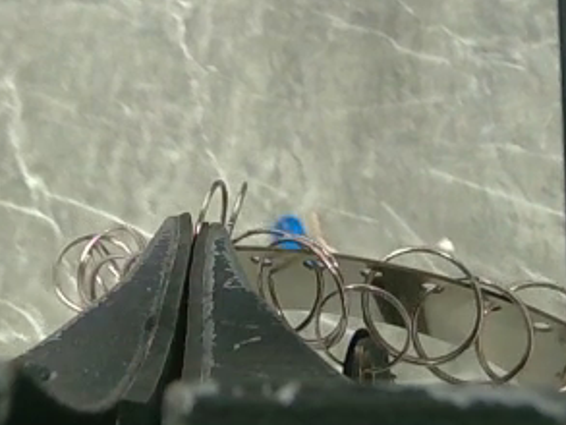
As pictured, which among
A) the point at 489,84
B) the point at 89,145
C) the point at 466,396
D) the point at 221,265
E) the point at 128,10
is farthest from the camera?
the point at 128,10

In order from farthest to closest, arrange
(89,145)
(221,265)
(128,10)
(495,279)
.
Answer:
(128,10), (89,145), (495,279), (221,265)

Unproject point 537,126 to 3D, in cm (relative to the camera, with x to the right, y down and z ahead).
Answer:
(17.3, -5.9, 52.3)

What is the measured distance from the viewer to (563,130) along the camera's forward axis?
518mm

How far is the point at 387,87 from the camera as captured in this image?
578mm

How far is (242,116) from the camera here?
0.612m

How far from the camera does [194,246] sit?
13.2cm

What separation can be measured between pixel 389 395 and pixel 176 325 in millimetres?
64

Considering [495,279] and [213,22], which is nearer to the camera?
[495,279]

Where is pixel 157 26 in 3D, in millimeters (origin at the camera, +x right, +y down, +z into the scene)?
(-119, -176, 697)

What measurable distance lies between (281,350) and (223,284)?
2.4cm

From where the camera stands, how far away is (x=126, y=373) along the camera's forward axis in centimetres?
7.8

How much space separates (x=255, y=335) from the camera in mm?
92

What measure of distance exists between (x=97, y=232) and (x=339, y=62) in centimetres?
23.8

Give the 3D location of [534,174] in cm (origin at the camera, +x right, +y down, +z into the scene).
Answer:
(16.4, -2.5, 50.8)

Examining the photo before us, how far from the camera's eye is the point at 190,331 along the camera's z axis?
0.311ft

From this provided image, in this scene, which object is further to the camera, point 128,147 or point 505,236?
point 128,147

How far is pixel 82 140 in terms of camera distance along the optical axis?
2.168ft

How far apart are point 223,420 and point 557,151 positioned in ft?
1.687

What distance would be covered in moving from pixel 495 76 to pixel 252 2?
234 mm

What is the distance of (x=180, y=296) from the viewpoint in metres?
0.106

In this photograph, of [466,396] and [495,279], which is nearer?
[466,396]

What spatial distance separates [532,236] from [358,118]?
156 millimetres
